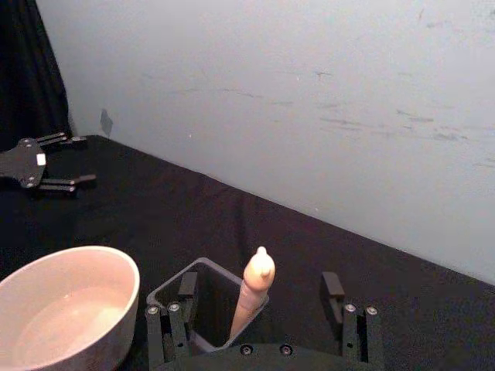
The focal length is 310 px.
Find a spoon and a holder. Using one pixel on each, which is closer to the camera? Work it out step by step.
Spoon: at (258, 267), depth ~ 16.6 cm
Holder: at (172, 291), depth ~ 20.4 cm
Comparison: 16.6 < 20.4
Answer: spoon
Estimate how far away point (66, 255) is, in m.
0.310
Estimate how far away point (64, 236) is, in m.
0.449
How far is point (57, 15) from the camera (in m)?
0.758
